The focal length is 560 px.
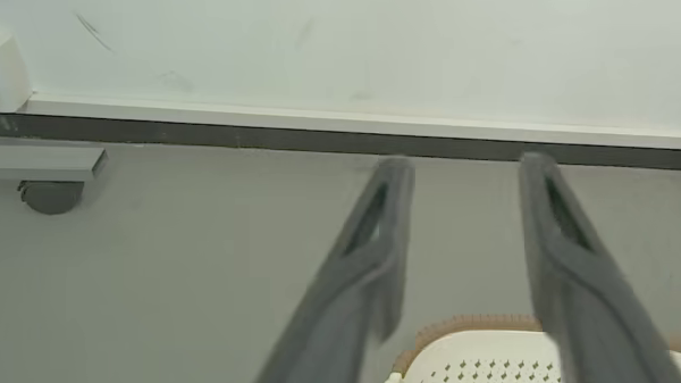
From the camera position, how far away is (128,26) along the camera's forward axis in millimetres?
744

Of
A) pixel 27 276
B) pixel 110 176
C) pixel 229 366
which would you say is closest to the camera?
pixel 229 366

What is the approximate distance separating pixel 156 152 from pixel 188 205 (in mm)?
123

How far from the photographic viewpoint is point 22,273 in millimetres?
707

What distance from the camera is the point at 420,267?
2.253 ft

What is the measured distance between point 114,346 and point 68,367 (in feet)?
0.138

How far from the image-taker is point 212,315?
655 mm

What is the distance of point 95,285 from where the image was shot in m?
0.690

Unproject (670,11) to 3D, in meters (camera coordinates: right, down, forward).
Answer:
(0.420, -0.228, 0.628)

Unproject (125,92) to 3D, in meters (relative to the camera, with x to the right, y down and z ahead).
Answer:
(-0.286, -0.137, 0.814)

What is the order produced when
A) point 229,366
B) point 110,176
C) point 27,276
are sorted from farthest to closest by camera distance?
point 110,176 > point 27,276 > point 229,366

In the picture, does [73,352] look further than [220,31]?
No

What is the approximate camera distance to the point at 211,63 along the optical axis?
0.767 meters

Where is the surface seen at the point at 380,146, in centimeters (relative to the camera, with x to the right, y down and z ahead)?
(6.1, -6.7, 82.0)

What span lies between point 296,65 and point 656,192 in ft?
1.818

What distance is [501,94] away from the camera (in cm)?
74.6

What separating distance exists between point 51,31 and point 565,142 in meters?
0.706

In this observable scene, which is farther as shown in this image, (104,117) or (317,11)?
(104,117)

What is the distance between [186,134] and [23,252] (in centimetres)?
23.9

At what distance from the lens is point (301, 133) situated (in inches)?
32.34

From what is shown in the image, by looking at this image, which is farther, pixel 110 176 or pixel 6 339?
pixel 110 176

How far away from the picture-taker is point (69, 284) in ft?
2.277

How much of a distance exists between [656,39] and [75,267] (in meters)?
0.766
